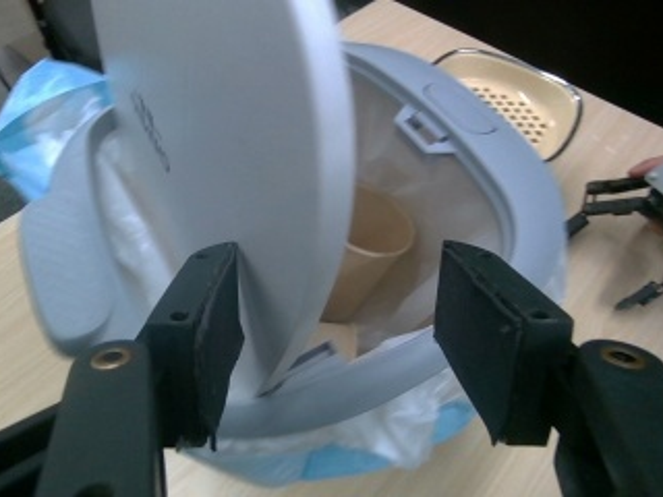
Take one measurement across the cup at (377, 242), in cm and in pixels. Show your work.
True size ≈ 8.5 cm
Opposite edges: (360, 307), (390, 197)
Size in the image = sqrt((390 - 360)^2 + (307 - 197)^2) = 114 px
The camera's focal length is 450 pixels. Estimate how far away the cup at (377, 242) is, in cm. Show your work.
Distance from the camera = focal length * true size / size in the image = 450 * 8.5 / 114 = 33.6 cm
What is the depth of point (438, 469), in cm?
35.5
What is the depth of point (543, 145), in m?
0.41
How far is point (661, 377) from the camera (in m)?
0.06
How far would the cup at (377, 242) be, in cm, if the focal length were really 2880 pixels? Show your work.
Distance from the camera = focal length * true size / size in the image = 2880 * 8.5 / 114 = 214.7 cm
